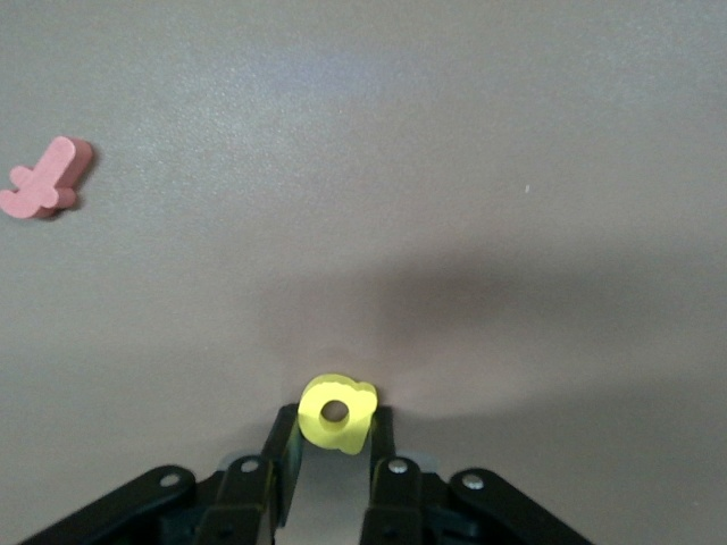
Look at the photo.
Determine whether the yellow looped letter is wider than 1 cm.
Yes

